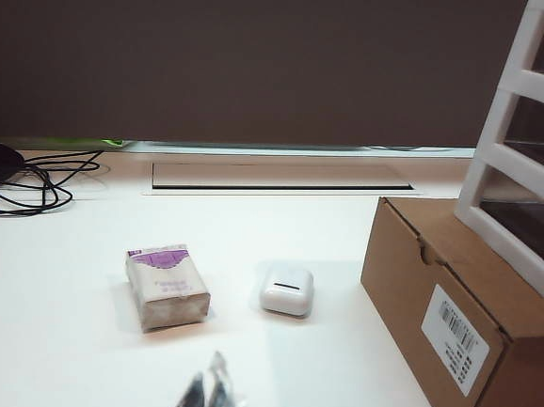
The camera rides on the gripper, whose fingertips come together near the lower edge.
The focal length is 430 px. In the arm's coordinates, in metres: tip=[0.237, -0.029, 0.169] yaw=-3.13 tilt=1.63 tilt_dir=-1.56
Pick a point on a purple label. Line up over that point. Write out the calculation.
Purple label: pixel (162, 258)
Spot straight below the gripper: below the picture
Offset right in the picture: about -0.060 m
Offset up in the picture: about 0.243 m
Picture right, in the arm's axes = (cos(yaw), sin(yaw)) = (cos(-3.13), sin(-3.13)) = (-1.000, -0.012)
Picture up, in the arm's axes = (-sin(yaw), cos(yaw)) = (0.012, -1.000)
Move = offset right * picture right + offset up * picture up = -0.060 * (-1.000, -0.012) + 0.243 * (0.012, -1.000) = (0.063, -0.242) m
Goal = tip + move = (0.237, -0.029) + (0.063, -0.242) = (0.300, -0.271) m
Length of the move = sqrt(0.063^2 + (-0.242)^2) = 0.250 m
Lined up already (within 0.02 m)? 0.250 >= 0.02, so no
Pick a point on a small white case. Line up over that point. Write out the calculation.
Small white case: pixel (287, 290)
Spot straight below the gripper: below the picture
Offset right in the picture: about 0.046 m
Offset up in the picture: about 0.219 m
Picture right, in the arm's axes = (cos(yaw), sin(yaw)) = (cos(-3.13), sin(-3.13)) = (-1.000, -0.012)
Picture up, in the arm's axes = (-sin(yaw), cos(yaw)) = (0.012, -1.000)
Move = offset right * picture right + offset up * picture up = 0.046 * (-1.000, -0.012) + 0.219 * (0.012, -1.000) = (-0.043, -0.220) m
Goal = tip + move = (0.237, -0.029) + (-0.043, -0.220) = (0.194, -0.249) m
Length of the move = sqrt((-0.043)^2 + (-0.220)^2) = 0.224 m
Lined up already (within 0.02 m)? 0.224 >= 0.02, so no
